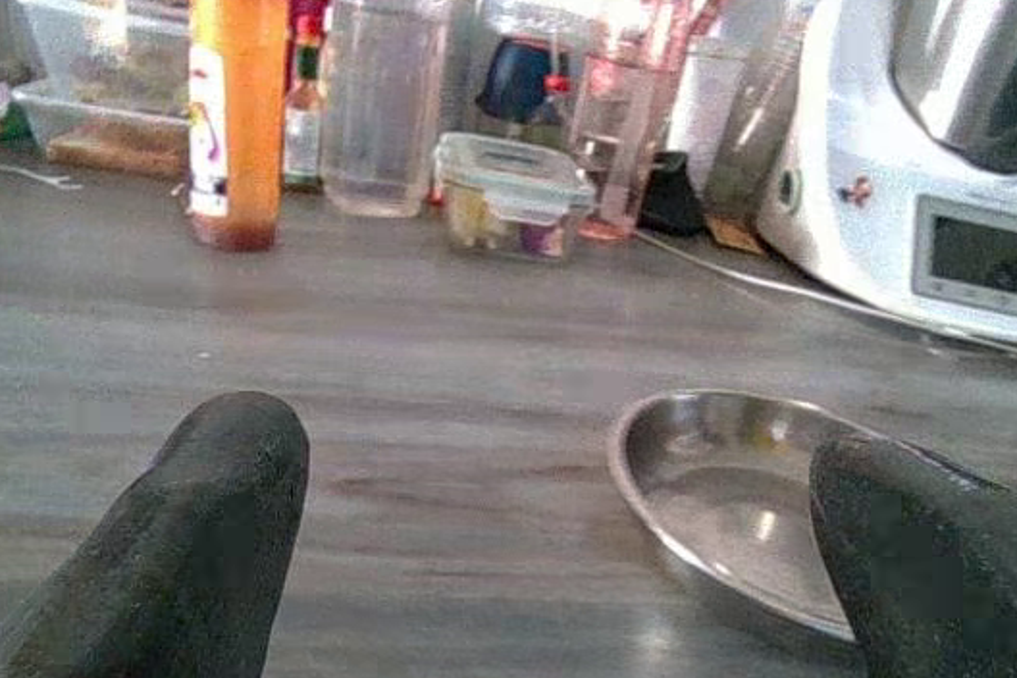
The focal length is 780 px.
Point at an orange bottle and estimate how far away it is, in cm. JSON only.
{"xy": [237, 106], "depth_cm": 43.4}
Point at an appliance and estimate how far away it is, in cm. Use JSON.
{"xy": [964, 133], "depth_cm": 59.5}
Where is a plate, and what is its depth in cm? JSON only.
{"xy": [740, 507], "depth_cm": 30.9}
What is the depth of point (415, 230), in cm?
57.9
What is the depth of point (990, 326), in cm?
56.7
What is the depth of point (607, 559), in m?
0.276
